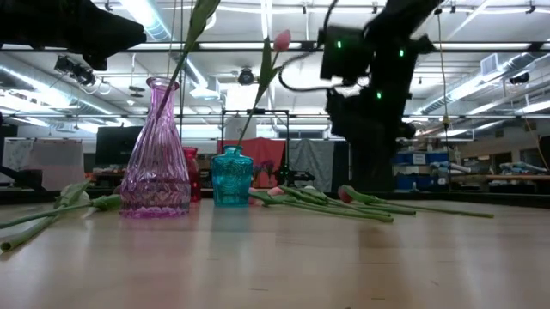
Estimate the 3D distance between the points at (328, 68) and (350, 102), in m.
0.062
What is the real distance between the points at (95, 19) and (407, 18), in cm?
42.4
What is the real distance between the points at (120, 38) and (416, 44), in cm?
43.1
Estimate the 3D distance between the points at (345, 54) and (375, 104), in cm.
8.1
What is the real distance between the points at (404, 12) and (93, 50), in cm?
45.3
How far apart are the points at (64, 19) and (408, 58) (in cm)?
42.7
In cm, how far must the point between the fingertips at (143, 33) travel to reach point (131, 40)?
2.4
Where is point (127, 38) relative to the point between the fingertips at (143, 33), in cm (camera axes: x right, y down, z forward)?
-2.7, 0.5, 0.8
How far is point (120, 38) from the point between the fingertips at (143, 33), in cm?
3.8
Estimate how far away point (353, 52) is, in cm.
38.2
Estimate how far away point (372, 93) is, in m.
0.400
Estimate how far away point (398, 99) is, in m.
0.388
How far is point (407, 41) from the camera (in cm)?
37.7
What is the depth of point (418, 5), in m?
0.370
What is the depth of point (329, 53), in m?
0.387
